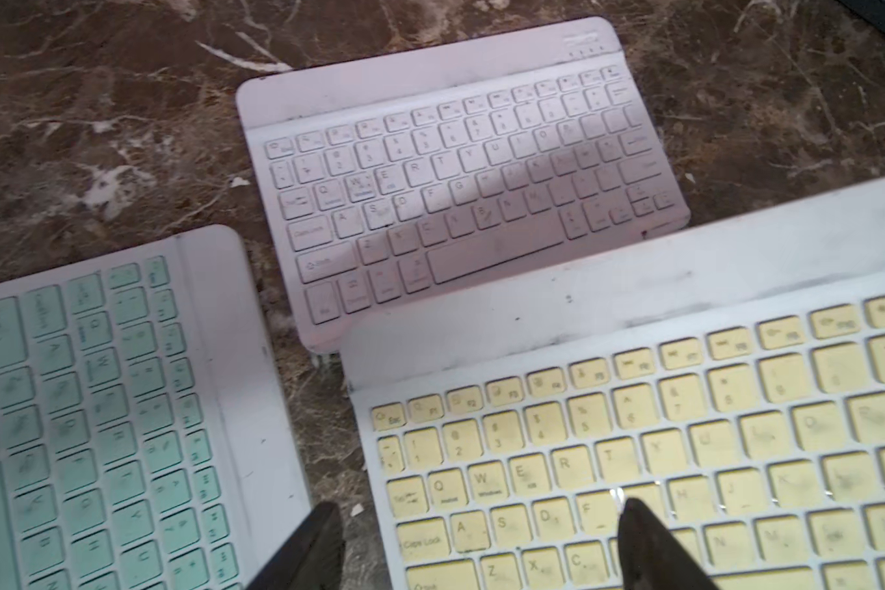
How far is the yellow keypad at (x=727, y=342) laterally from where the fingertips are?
89 mm to the right
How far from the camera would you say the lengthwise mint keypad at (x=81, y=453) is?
Roughly 197 mm
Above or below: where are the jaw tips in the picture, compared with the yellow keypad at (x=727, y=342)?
Below
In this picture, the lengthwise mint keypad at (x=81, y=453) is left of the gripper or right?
Left
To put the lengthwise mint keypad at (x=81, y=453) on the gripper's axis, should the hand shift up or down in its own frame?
Down
